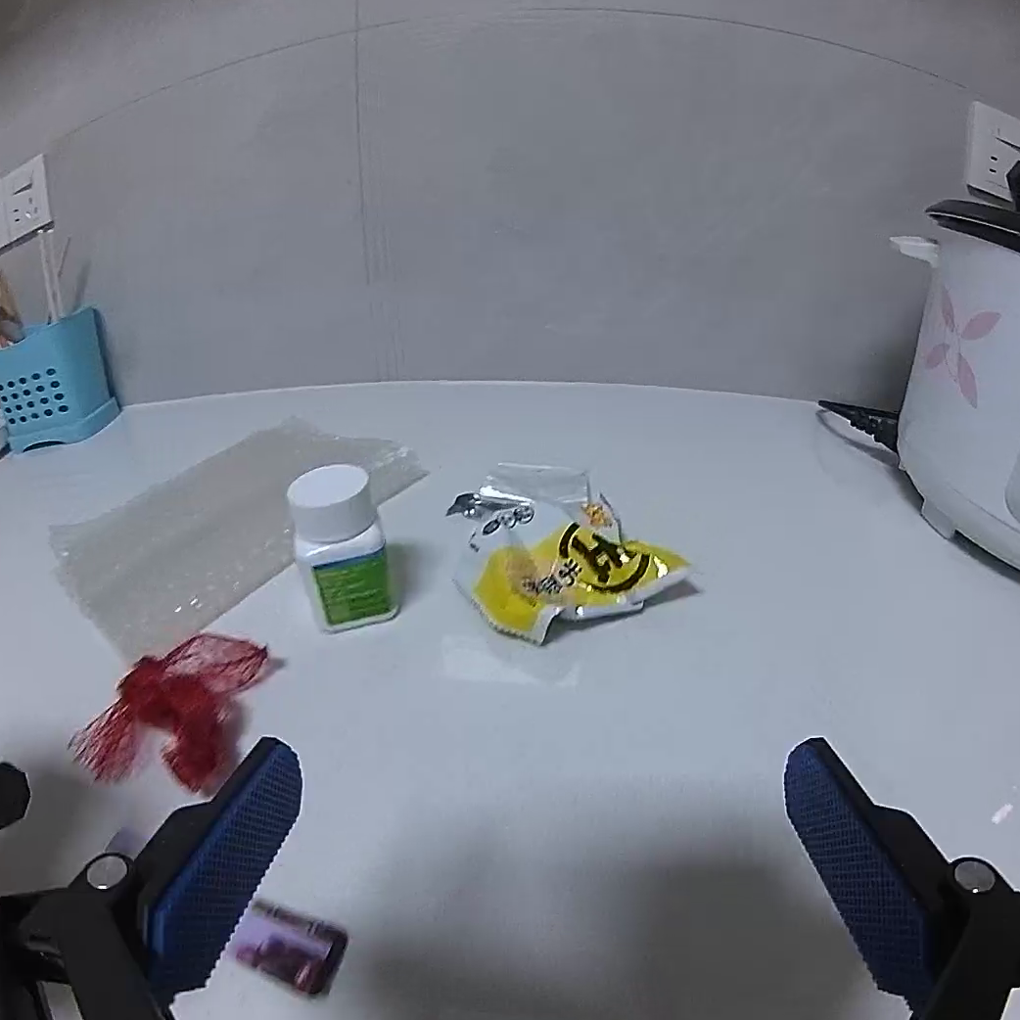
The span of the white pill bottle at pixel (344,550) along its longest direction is 0.08 m.
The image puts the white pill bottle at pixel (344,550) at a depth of 0.25 m.
